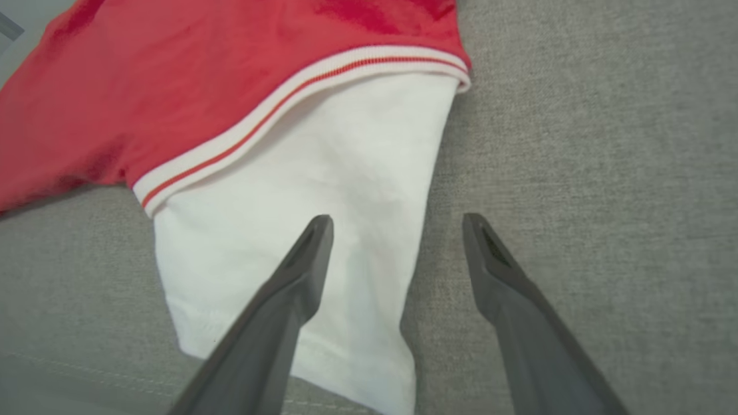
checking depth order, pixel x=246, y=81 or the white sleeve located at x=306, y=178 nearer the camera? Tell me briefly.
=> The white sleeve located at x=306, y=178.
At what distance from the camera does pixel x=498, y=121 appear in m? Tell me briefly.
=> Depth: 0.111 m.
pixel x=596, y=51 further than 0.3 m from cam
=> no
